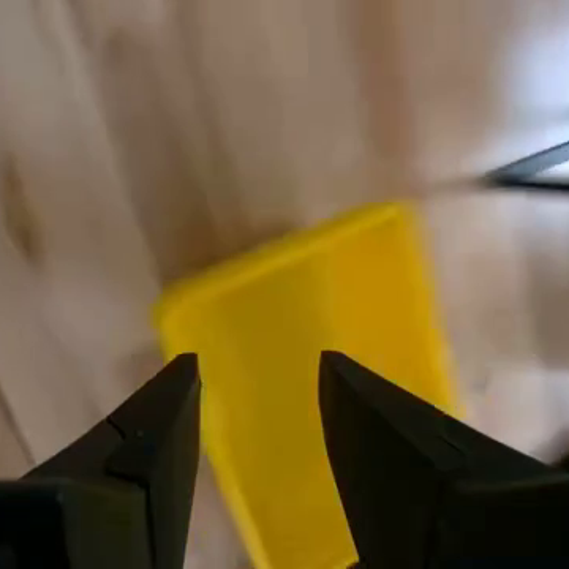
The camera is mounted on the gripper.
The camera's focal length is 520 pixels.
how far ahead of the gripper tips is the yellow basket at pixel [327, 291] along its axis 6 inches
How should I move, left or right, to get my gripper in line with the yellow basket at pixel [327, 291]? right
